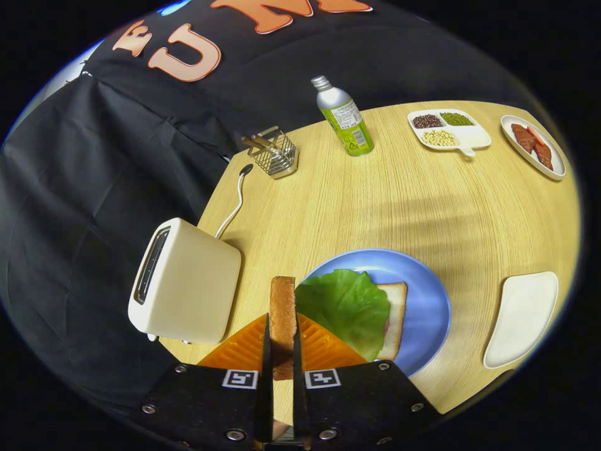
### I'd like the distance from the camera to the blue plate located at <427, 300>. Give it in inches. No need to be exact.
7 inches

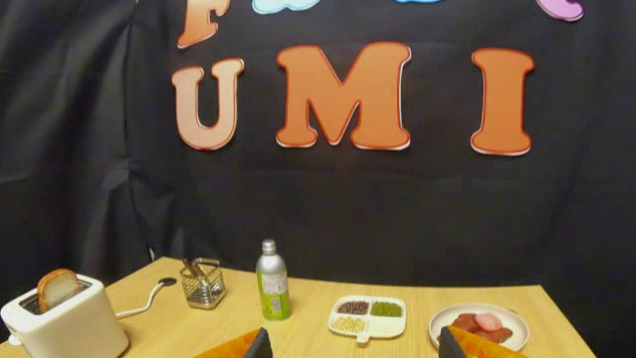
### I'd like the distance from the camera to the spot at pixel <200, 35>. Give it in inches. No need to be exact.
40 inches

